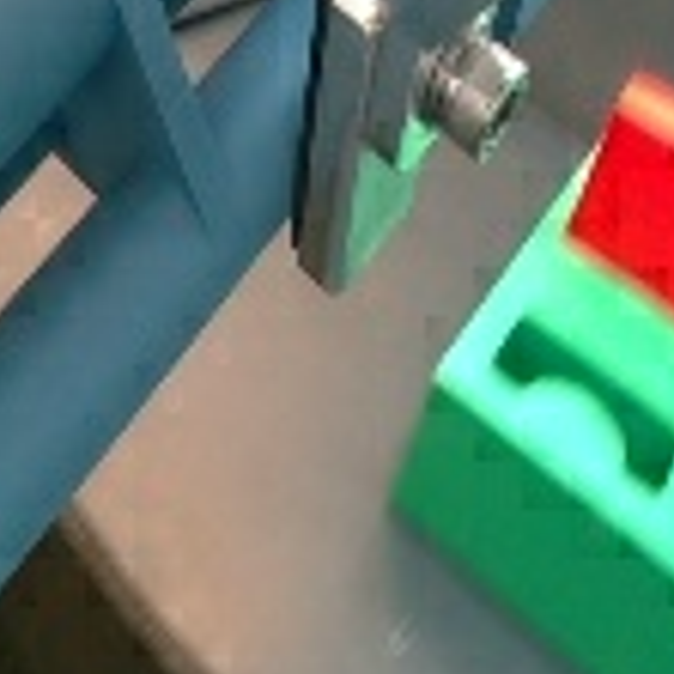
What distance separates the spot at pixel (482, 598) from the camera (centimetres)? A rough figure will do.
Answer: around 35 centimetres
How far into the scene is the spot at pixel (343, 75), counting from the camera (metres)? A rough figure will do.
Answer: around 0.12 metres
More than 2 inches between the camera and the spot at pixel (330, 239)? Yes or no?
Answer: yes
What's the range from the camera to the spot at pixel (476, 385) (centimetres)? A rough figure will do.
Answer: around 34 centimetres
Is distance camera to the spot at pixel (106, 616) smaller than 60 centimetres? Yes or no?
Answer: yes
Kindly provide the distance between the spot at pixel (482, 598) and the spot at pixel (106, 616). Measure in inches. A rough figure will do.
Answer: around 6 inches
